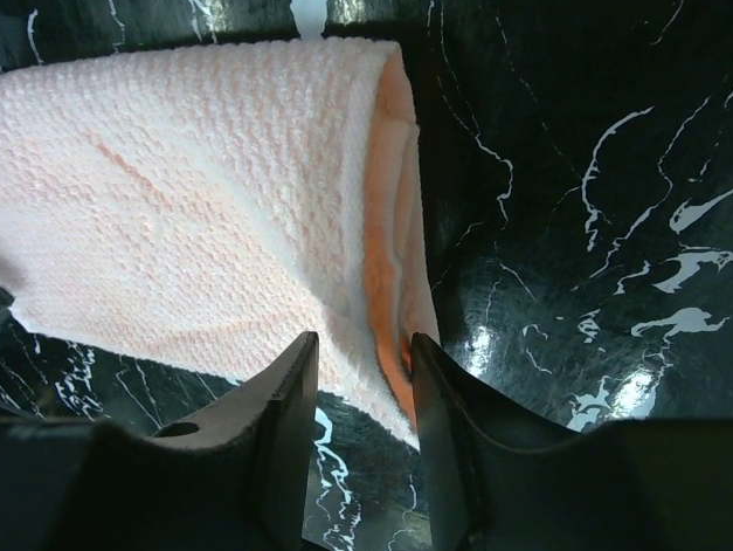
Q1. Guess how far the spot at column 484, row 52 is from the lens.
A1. 11 centimetres

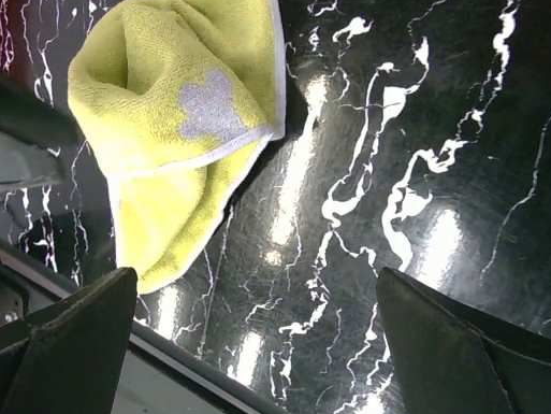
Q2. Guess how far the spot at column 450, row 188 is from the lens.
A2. 25 centimetres

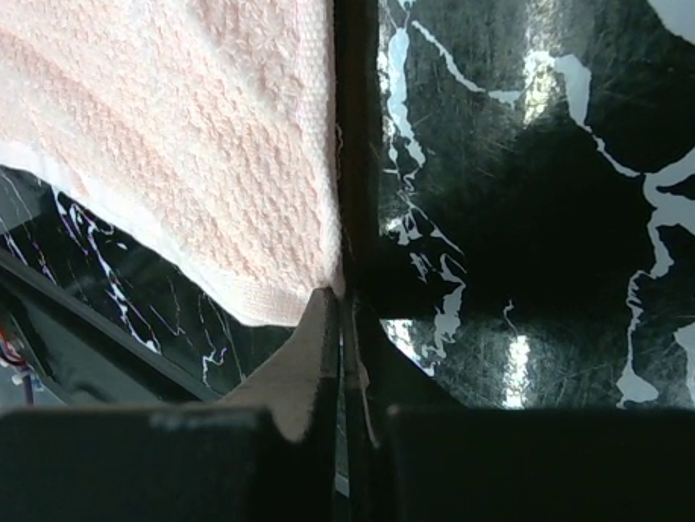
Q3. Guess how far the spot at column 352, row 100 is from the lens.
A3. 12 centimetres

